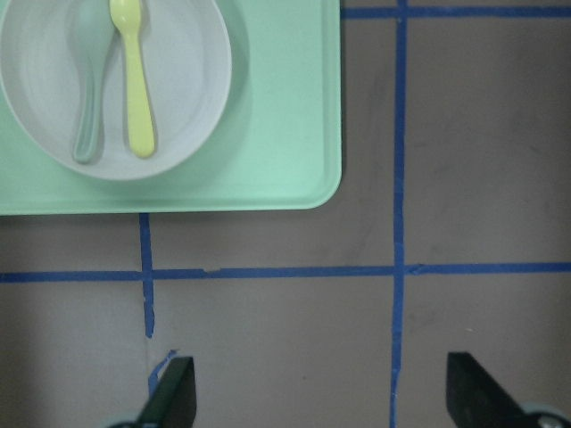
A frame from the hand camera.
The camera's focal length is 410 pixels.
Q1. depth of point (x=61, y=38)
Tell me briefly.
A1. Depth: 365 millimeters.

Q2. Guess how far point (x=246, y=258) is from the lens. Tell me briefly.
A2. Close to 399 millimeters.

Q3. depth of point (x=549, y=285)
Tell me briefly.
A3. Somewhere near 409 millimeters.

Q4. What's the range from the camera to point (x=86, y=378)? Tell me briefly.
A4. 412 millimeters, roughly.

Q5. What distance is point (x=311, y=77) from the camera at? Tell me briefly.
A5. Maybe 377 millimeters.

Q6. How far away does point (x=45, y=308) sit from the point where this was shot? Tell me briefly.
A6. Depth: 401 millimeters.

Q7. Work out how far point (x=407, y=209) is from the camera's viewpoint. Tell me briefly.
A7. It's about 396 millimeters away.

